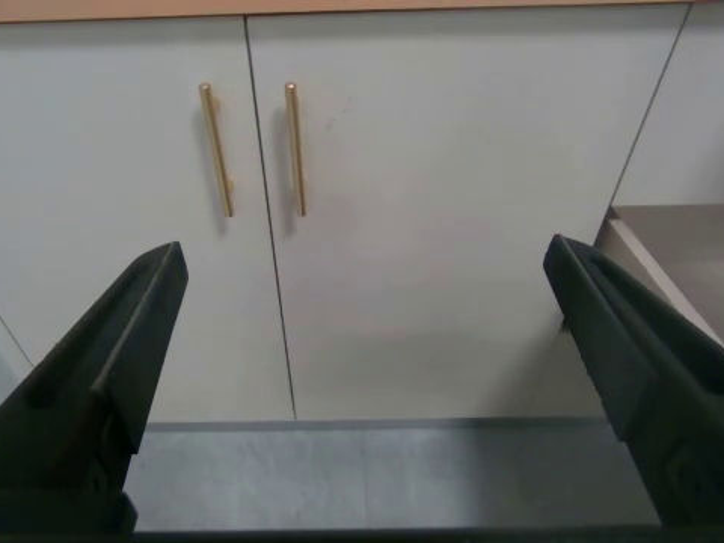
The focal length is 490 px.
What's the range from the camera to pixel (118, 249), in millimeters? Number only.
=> 579
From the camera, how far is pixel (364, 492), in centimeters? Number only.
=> 86.2
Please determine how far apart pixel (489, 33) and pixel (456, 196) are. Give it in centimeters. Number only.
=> 17.3
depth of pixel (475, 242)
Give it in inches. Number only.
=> 24.1
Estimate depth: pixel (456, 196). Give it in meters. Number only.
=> 0.567
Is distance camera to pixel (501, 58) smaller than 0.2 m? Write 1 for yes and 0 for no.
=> 0
